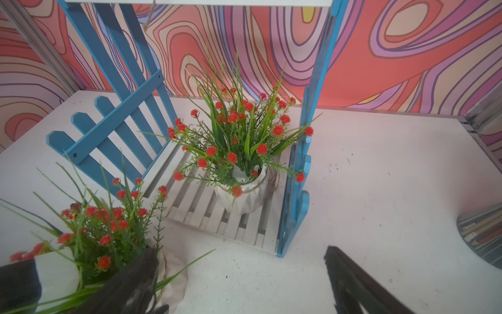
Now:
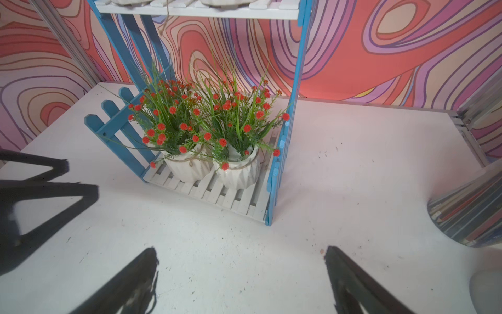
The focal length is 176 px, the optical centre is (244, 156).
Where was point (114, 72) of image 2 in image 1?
[95, 79]
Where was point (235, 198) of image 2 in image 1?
[240, 225]
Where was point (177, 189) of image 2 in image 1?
[169, 216]
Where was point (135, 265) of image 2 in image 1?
on the gripper
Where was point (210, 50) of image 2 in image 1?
[203, 55]
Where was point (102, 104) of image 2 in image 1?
[73, 118]
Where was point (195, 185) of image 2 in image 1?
[191, 210]
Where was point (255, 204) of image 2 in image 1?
[264, 231]
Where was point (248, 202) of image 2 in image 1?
[255, 229]
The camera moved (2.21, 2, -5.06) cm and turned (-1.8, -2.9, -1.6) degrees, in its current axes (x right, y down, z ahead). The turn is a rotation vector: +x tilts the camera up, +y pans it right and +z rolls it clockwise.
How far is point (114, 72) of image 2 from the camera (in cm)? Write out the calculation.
In image 1: (95, 79)
Lens distortion: small, but non-square pixels can throw off triangulation
Estimated depth ≈ 65.2 cm
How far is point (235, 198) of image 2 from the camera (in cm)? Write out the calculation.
In image 1: (240, 225)
Lens distortion: small, but non-square pixels can throw off triangulation
Estimated depth ≈ 35.4 cm
